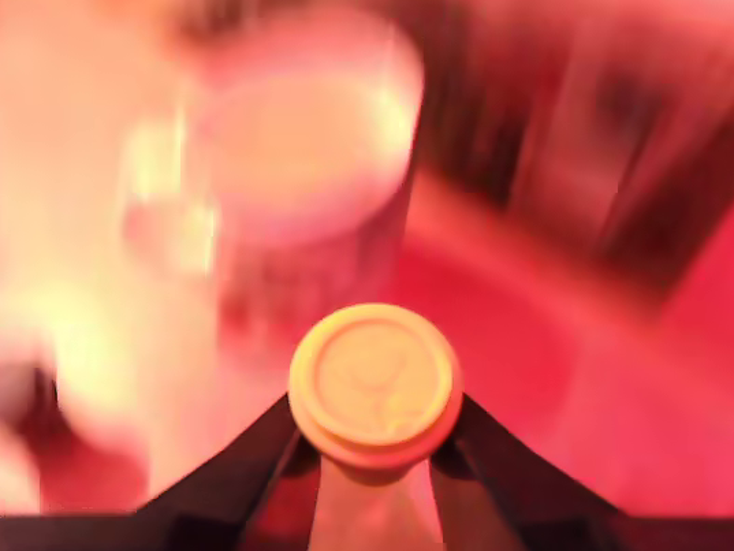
From the lens, the green coffee capsule located at (373,380) is about 10.7 cm away.
Along the camera's viewing axis, the point at (108,332) is 25.8 cm out.
The green coffee capsule located at (373,380) and the point at (131,208) are 22.7 cm apart.
Along the camera's viewing axis, the point at (131,208) is 29.7 cm out.
Between the point at (97,54) and the point at (60,395), the object deeper in the scene is the point at (97,54).
From where the picture was taken, the point at (433,443) is about 10.2 cm away.
Along the camera's viewing axis, the point at (705,271) is 26.2 cm out.
The distance from the camera to the point at (202,0) is 39.7 cm.
